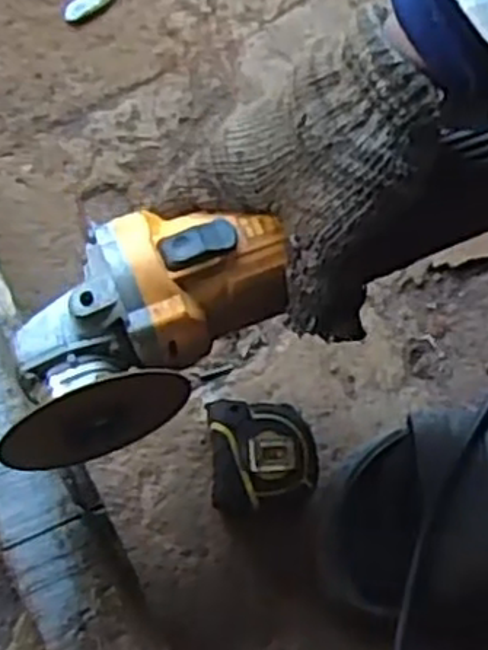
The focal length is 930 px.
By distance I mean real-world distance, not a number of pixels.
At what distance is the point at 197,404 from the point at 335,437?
0.268 ft

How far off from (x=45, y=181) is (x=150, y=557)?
23.9 centimetres

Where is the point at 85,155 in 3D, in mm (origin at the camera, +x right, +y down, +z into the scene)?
(-100, -106, 580)

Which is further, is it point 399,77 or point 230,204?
point 230,204

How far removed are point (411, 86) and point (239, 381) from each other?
21.9 cm

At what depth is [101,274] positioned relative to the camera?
0.412m

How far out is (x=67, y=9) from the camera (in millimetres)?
614

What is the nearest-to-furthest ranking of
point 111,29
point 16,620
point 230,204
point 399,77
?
1. point 399,77
2. point 230,204
3. point 16,620
4. point 111,29

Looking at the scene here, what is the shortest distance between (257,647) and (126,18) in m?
0.407

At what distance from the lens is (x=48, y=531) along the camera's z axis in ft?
1.466

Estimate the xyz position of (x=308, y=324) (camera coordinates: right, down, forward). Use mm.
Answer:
(28, 0, 421)

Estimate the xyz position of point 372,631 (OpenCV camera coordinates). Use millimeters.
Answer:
(68, 164, 497)

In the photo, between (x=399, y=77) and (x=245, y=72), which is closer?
(x=399, y=77)

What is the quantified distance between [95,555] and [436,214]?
22.9cm

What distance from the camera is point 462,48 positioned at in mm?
374

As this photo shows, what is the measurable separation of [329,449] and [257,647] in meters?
0.118

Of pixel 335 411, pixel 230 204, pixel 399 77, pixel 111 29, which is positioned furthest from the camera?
pixel 111 29

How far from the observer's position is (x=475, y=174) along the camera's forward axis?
44.1 cm

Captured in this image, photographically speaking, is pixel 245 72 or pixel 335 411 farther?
pixel 245 72

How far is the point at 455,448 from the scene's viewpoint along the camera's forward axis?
504 mm

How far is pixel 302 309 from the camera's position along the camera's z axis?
420mm

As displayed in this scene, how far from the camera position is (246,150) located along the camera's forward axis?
1.360 ft

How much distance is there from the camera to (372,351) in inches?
22.19
